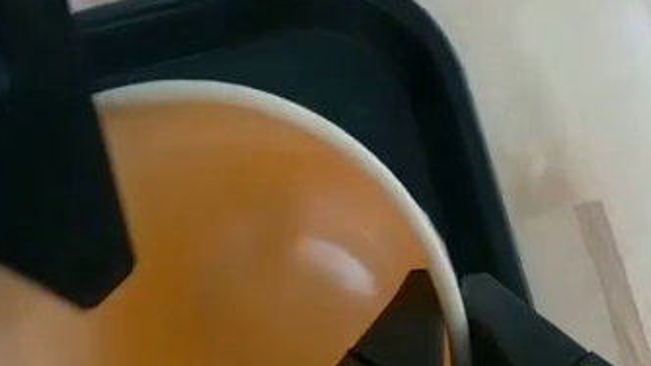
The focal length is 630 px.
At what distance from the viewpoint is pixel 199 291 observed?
0.143m

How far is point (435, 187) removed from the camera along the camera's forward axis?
262mm

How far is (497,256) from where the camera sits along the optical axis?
0.772ft

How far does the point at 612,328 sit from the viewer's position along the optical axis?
241mm

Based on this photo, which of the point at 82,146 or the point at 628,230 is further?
the point at 628,230

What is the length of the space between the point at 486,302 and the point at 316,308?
5.7 cm

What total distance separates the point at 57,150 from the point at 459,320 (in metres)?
0.063

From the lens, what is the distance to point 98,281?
0.358ft

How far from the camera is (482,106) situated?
267 millimetres

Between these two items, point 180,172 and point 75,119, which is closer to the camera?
point 75,119

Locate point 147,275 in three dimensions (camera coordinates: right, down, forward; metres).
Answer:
(-0.037, 0.020, 0.140)

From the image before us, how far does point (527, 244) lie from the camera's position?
253mm

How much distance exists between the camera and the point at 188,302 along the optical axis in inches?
5.62

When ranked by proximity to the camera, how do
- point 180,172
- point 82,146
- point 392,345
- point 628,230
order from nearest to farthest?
point 392,345 → point 82,146 → point 180,172 → point 628,230

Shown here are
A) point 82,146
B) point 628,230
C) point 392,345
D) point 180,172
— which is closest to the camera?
point 392,345

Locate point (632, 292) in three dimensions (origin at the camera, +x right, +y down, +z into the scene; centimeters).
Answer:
(12.4, 4.5, 24.3)

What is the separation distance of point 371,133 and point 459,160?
0.043 metres

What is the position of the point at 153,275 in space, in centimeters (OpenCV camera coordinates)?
(-3.6, 2.0, 14.0)

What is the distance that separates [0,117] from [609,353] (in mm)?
229

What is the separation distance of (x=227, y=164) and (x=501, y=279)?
0.142 metres

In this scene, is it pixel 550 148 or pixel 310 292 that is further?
pixel 550 148

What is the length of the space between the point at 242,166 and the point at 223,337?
41 millimetres

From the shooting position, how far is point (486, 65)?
271mm
